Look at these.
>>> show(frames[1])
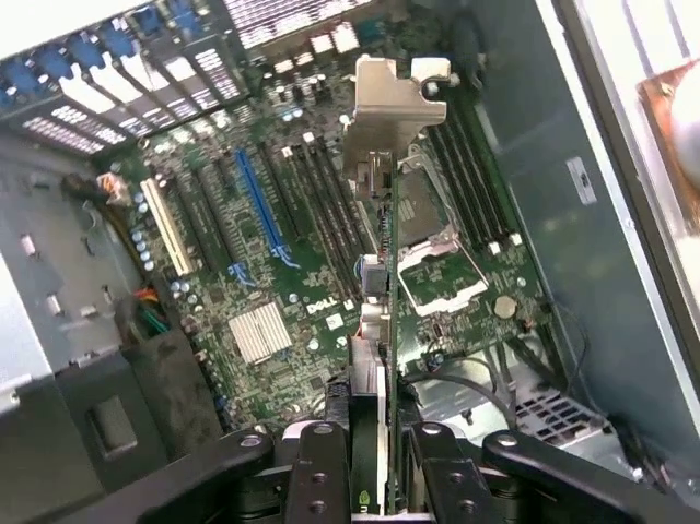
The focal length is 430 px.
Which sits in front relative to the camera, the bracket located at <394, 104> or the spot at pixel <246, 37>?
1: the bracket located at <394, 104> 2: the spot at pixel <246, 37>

1

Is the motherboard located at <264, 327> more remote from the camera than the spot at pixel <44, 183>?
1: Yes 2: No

1

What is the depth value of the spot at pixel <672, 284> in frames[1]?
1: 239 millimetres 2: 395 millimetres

1

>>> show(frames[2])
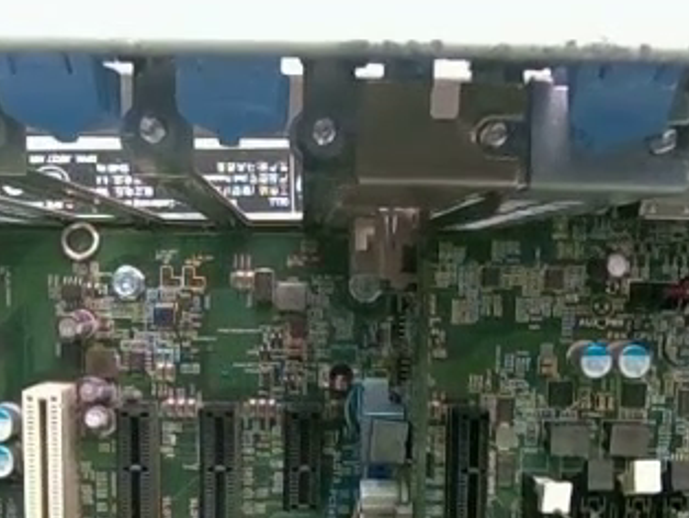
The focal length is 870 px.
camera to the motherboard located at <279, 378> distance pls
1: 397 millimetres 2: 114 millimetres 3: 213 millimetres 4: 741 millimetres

3

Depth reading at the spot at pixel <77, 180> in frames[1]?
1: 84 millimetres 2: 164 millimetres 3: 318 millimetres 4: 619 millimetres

3

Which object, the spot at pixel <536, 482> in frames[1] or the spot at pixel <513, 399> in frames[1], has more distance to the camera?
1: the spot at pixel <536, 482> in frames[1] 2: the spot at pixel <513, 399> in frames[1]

2

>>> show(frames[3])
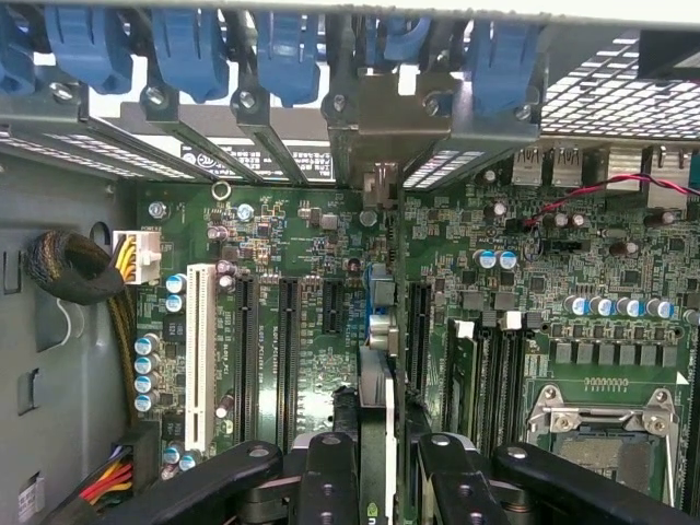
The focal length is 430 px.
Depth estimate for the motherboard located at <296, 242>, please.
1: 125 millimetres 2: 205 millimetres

2

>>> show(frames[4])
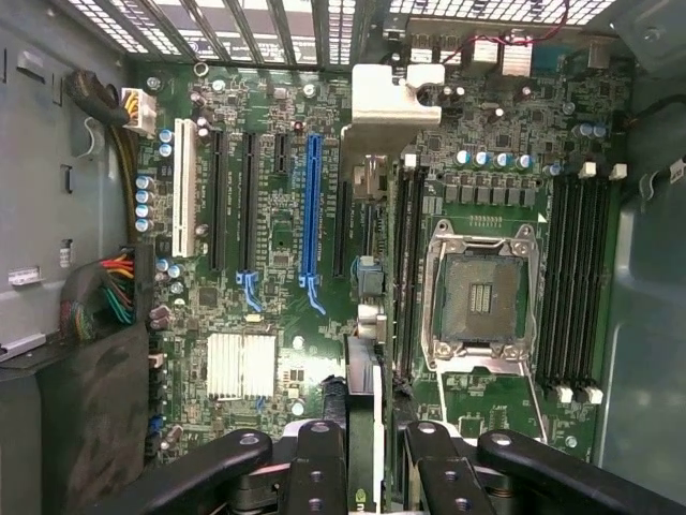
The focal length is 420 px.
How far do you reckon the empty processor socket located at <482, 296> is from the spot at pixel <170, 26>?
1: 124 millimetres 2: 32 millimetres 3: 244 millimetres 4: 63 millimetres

3

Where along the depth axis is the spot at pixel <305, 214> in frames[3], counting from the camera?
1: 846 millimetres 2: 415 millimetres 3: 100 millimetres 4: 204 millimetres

4

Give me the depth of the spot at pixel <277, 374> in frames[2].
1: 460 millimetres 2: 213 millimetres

2

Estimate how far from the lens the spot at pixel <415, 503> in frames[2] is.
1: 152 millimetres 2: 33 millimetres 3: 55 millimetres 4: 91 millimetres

1

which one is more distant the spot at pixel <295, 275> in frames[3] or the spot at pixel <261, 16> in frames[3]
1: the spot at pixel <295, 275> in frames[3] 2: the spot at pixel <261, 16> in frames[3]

1

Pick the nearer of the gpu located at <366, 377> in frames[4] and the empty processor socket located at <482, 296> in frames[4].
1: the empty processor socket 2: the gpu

2

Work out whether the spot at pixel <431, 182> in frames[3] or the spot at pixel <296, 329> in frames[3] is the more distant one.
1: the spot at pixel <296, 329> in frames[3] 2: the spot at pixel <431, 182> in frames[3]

1

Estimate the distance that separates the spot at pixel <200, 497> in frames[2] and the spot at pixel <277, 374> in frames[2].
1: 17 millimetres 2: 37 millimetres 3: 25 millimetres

2

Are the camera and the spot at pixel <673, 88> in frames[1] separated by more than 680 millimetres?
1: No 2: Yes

1

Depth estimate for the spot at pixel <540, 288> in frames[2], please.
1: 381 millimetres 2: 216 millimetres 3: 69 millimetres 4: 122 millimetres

2

